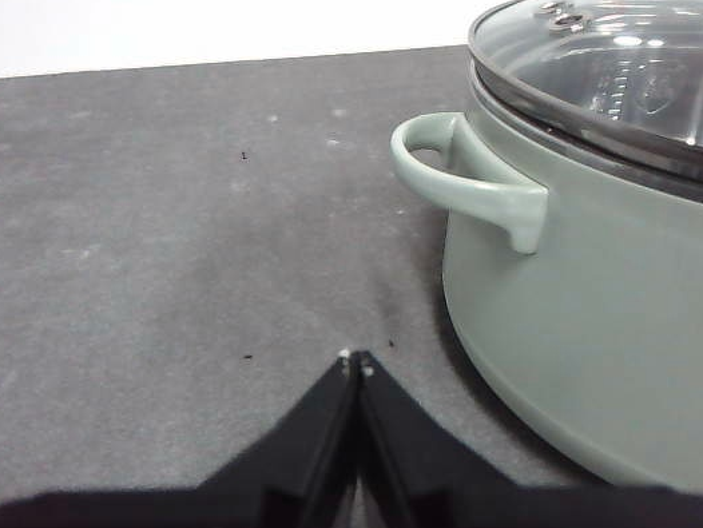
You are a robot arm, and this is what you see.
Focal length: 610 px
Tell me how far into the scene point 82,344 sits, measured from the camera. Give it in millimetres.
320 mm
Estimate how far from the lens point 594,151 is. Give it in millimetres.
178 mm
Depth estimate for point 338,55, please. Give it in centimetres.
71.2 cm
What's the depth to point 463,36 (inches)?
29.5 in
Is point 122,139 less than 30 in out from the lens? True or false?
true
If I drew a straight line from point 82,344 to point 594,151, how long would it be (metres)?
0.266 m
